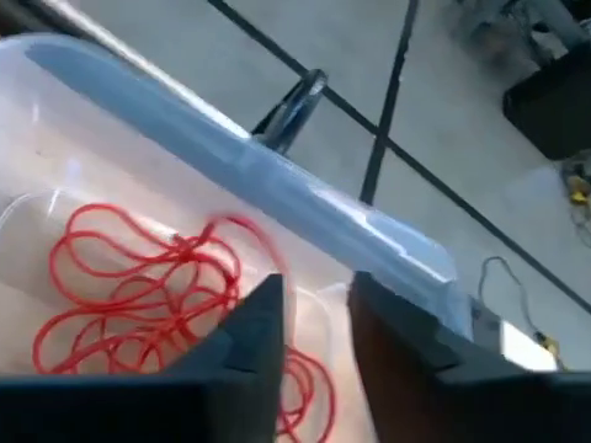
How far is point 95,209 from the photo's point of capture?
18.0 cm

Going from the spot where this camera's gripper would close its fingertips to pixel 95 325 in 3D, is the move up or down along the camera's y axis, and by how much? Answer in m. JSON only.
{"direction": "down", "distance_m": 0.025}

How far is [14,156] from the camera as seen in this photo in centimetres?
16.8

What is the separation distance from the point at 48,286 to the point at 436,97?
8.058 ft

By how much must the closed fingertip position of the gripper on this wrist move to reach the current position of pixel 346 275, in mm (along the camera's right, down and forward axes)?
(24, 15, 144)

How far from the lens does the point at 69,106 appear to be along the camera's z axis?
19.0cm

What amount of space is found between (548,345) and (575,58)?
177.6cm

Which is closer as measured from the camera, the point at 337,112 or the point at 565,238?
the point at 337,112

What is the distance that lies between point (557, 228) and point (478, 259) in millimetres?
1052

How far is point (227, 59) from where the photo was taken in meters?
1.478

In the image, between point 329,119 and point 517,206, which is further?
point 517,206

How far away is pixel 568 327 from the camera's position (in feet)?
7.252

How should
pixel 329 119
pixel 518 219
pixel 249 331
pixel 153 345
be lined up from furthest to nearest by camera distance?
pixel 518 219
pixel 329 119
pixel 153 345
pixel 249 331

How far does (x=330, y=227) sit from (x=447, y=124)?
2.269 metres

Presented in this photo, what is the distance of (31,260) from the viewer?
0.520 feet

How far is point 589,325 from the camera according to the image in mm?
2367

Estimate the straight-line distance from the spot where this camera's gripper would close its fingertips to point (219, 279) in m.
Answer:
0.103

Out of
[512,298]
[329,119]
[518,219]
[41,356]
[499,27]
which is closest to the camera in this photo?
[41,356]

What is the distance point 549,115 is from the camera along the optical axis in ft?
8.793

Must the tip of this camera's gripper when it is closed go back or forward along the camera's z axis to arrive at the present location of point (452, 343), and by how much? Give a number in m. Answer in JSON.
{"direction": "back", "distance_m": 0.042}

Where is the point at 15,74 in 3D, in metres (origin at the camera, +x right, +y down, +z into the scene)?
(-0.130, -0.068, 0.181)

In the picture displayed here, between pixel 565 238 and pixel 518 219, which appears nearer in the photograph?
pixel 518 219

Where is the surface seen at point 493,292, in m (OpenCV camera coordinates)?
(0.937, 0.336, 1.918)

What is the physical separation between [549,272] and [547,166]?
96.4 cm

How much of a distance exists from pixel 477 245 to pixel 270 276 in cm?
209.0

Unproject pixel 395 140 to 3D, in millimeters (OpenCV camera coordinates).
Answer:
(474, -383, 1911)

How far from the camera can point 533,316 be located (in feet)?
6.709
